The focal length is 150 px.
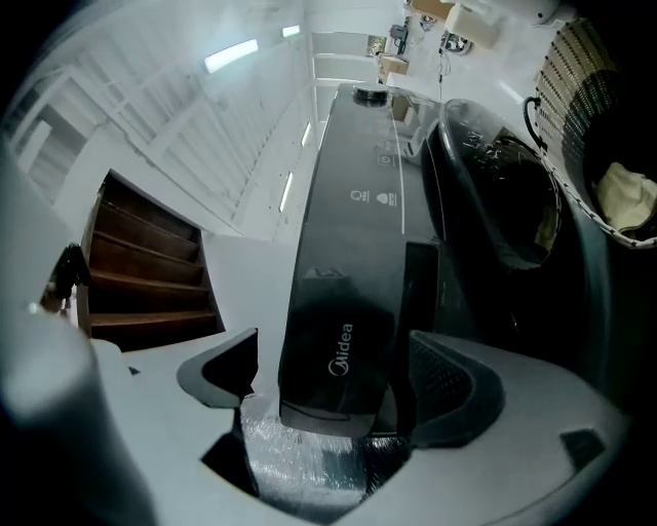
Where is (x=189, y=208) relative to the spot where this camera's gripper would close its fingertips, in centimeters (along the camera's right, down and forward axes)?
(-144.2, -58.4, 112.6)

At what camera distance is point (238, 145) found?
6.497ft

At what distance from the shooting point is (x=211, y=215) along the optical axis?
158.9 centimetres

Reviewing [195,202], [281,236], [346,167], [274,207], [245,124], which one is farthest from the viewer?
[281,236]

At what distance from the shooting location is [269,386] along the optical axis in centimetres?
124.5

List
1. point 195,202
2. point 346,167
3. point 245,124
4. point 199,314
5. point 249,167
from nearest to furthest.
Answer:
1. point 346,167
2. point 199,314
3. point 195,202
4. point 245,124
5. point 249,167

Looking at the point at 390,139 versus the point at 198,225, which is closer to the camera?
the point at 390,139

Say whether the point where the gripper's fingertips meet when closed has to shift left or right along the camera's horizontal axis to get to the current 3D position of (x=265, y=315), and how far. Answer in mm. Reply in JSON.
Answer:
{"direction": "left", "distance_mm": 638}

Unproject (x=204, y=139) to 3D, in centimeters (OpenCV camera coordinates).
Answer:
(-156.6, -150.0, 132.5)

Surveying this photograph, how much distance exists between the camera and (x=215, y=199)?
183.9 centimetres

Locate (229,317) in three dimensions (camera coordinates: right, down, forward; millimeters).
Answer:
(-1029, 592, 1369)

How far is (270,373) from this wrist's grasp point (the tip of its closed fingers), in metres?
1.696

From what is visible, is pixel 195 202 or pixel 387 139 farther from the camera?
pixel 195 202

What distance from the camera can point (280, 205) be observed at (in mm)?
3539

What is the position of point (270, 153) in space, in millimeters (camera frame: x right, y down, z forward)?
(-1331, -2348, 2937)

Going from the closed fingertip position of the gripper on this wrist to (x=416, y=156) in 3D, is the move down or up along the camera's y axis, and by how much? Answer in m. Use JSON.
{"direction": "up", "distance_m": 0.145}

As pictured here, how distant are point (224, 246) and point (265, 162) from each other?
7.116 feet

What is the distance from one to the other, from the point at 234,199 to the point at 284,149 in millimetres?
2335

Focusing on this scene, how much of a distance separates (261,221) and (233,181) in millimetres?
1190

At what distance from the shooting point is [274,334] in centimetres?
138.9

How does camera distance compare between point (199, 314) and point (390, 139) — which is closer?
point (390, 139)

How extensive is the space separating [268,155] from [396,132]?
12.218 feet

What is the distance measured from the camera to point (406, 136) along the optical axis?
0.120 meters

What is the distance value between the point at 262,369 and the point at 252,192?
265.2cm

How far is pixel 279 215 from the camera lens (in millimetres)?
4159

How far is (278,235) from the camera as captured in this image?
423.7 centimetres

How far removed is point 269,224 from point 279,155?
69.75 inches
